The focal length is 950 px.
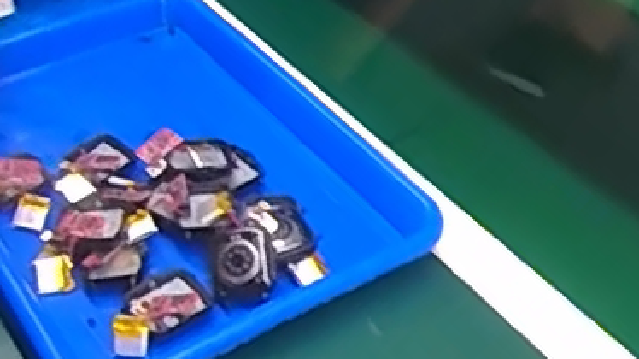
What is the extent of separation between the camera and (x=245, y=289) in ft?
1.759

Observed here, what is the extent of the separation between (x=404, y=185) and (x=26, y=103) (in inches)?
11.53

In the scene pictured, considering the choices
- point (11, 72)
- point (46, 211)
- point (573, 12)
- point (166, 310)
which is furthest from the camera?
point (573, 12)

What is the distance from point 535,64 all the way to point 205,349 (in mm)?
1130

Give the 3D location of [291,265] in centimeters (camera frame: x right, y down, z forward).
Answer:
(-1.7, 5.0, 55.1)

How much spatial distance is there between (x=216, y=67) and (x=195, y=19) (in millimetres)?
41

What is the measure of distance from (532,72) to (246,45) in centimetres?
89.1

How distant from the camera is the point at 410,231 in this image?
1.846 ft

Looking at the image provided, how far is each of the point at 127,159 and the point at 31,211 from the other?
7.4 centimetres

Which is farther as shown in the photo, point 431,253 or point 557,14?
point 557,14

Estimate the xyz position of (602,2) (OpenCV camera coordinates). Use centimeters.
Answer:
(40.5, -25.5, 141.8)

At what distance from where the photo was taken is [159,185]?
581 millimetres

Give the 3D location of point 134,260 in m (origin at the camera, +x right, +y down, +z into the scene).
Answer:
(-0.108, 0.047, 0.548)

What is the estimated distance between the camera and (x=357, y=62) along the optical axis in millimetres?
1541

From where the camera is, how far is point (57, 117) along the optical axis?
2.312 feet

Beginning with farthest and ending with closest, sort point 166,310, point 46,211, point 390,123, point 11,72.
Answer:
point 390,123, point 11,72, point 46,211, point 166,310

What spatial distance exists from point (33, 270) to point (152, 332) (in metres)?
0.083

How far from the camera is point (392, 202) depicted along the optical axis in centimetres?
59.1

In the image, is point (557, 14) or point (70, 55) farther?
point (557, 14)

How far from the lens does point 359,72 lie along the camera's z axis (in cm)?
154.7

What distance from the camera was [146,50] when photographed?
738 millimetres

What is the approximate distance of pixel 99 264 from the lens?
542 millimetres

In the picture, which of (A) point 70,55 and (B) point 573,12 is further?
(B) point 573,12
